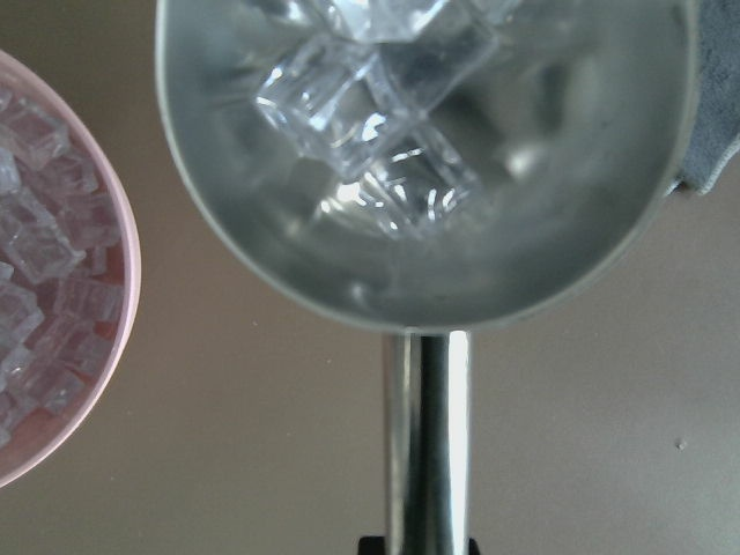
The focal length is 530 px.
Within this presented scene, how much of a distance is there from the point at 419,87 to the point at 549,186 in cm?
3.0

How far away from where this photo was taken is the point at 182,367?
1.038ft

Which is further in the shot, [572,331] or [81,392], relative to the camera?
[572,331]

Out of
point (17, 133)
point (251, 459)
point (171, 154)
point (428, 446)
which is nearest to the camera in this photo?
point (428, 446)

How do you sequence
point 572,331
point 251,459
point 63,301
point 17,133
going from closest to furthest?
point 17,133
point 63,301
point 251,459
point 572,331

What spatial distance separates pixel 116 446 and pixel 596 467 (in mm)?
304

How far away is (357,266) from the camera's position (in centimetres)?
9.2

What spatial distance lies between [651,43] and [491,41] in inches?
1.19

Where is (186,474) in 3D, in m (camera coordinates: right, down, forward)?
(-0.111, 0.120, 0.321)

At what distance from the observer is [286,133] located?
0.308 feet

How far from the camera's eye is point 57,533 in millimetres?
313

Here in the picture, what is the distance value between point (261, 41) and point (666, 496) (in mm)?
400

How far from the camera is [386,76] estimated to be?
0.304 ft

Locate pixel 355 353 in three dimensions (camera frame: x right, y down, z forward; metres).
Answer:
(-0.010, 0.048, 0.329)

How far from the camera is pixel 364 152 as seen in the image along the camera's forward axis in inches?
3.68

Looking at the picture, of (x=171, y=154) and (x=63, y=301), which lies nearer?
(x=63, y=301)

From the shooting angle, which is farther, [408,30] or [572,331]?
[572,331]

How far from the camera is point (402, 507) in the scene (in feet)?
0.242

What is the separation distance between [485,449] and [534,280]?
10.83 inches

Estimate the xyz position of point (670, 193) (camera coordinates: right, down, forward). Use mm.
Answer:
(194, -53, 348)

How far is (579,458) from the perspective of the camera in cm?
35.4

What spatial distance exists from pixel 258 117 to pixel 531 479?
32.8cm

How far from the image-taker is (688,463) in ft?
1.197
